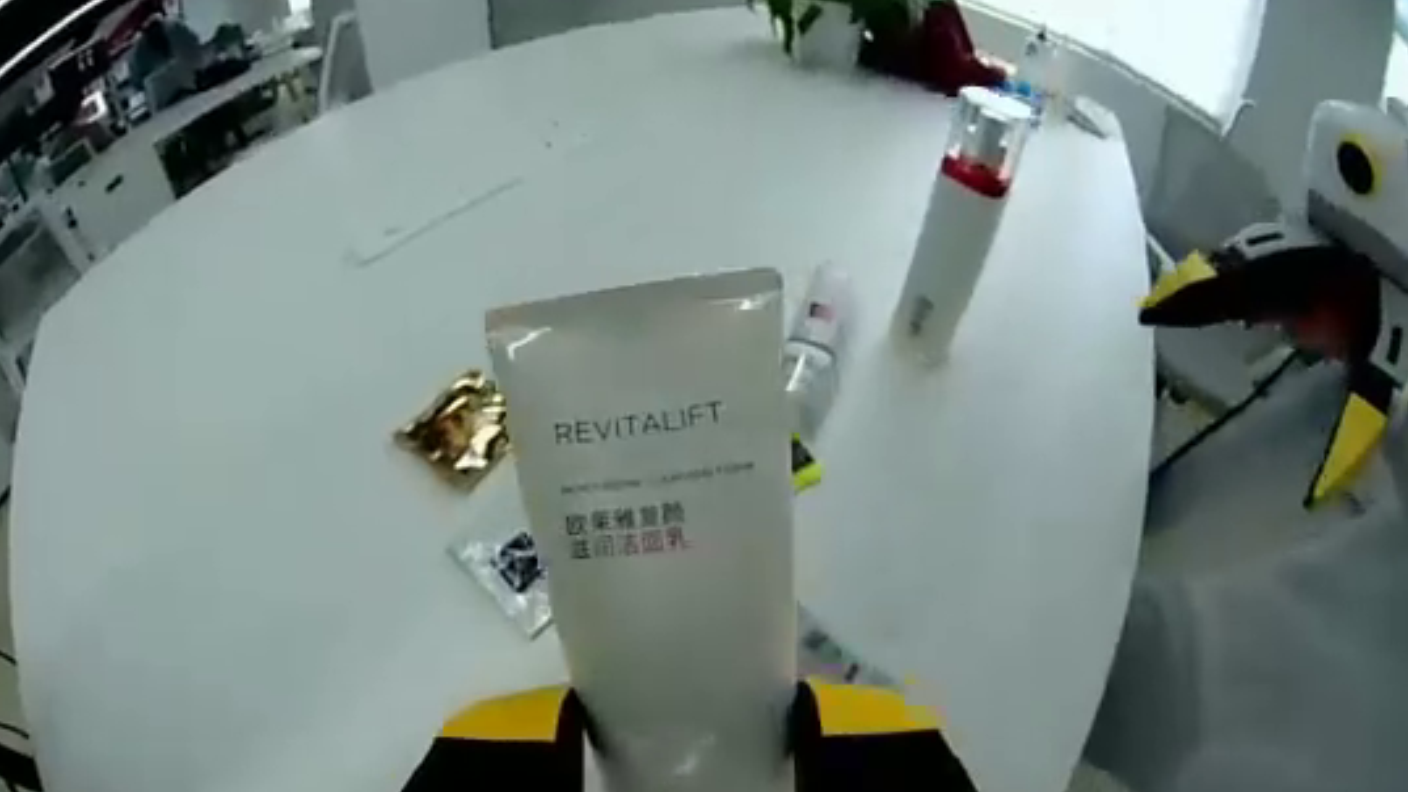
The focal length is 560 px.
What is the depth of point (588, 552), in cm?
8.6
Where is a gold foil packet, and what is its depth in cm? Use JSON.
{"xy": [457, 434], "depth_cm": 28.5}
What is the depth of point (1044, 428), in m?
0.291
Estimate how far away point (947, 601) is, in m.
0.227
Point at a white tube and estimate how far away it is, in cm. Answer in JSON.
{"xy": [643, 392], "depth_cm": 8.1}
